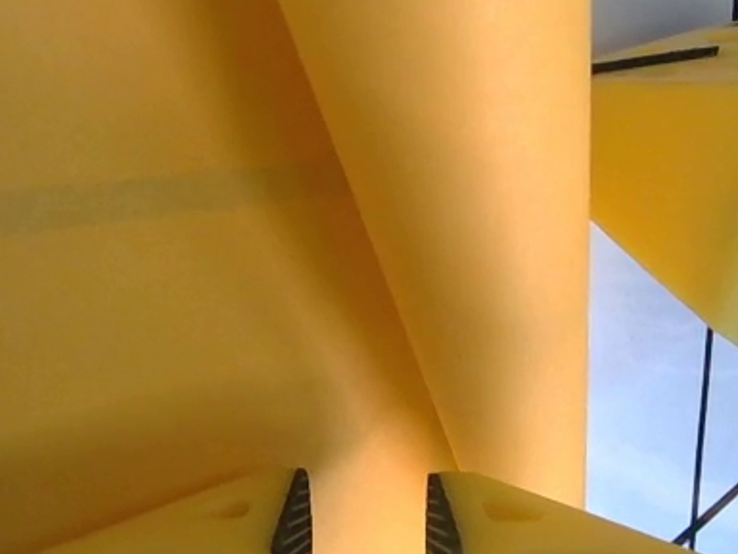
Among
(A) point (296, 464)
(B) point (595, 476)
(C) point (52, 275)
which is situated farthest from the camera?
(B) point (595, 476)

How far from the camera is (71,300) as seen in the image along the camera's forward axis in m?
0.075

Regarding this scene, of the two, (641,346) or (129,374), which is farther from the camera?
(641,346)

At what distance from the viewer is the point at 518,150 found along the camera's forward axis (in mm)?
82

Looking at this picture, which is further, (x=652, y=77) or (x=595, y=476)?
(x=595, y=476)

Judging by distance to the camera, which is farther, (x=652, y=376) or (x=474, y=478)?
(x=652, y=376)

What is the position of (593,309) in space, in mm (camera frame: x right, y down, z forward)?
(43, 6, 146)

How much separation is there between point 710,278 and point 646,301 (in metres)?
0.064

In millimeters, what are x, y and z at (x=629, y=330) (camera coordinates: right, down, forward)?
(54, 11, 158)

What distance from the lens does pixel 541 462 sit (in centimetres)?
10.7

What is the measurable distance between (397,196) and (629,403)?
0.102 m

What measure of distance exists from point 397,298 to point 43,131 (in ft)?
0.152

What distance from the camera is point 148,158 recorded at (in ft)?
0.254

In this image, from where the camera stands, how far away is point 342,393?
0.103 meters

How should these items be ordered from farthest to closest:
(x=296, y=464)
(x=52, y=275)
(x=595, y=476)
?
(x=595, y=476), (x=296, y=464), (x=52, y=275)

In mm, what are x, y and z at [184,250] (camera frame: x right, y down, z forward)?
(-20, -3, 82)

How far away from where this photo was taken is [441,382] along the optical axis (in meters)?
0.100

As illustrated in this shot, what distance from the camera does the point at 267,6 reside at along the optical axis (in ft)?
0.275

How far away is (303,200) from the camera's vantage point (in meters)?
0.093

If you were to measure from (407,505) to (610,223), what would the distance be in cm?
5.2

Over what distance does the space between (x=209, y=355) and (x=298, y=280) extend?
14mm

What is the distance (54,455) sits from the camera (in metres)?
0.077
